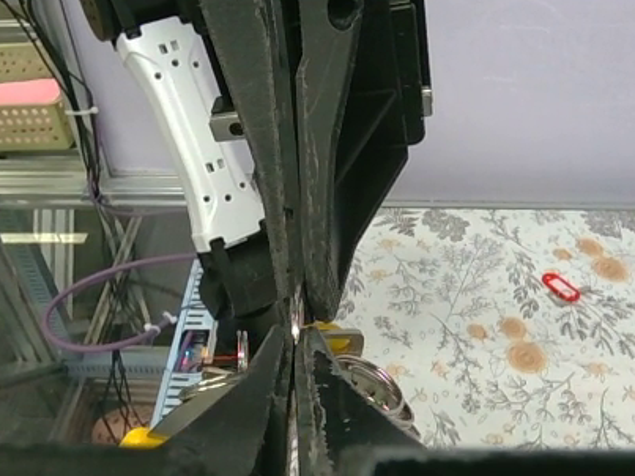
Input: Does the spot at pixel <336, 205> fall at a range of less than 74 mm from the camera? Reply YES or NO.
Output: NO.
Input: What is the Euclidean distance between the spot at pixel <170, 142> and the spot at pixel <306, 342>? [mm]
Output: ~425 mm.
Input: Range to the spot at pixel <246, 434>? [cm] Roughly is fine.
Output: ~8 cm.
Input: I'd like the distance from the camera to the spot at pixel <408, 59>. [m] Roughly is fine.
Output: ~0.19 m.
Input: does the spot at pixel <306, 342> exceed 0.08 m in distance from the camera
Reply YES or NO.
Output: YES.
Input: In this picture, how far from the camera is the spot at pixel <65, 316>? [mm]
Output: ~681 mm.
